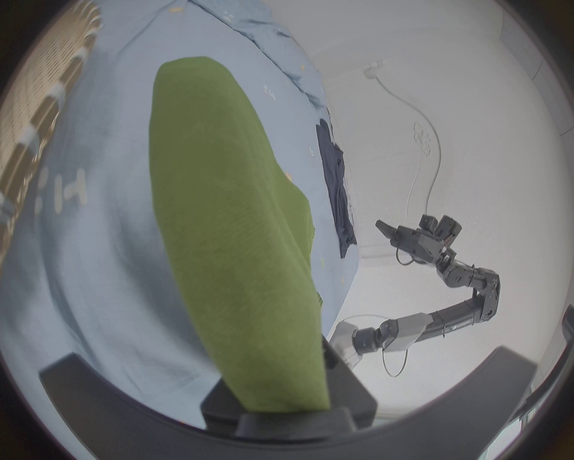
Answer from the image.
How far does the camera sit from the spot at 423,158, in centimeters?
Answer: 68.0 centimeters
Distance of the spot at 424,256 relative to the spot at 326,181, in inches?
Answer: 16.7 inches
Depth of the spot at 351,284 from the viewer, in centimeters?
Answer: 69.0 centimeters
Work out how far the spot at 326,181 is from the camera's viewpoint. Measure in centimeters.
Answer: 56.7 centimeters
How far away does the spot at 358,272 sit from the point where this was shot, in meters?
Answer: 0.959 meters
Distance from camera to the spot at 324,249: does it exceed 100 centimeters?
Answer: No
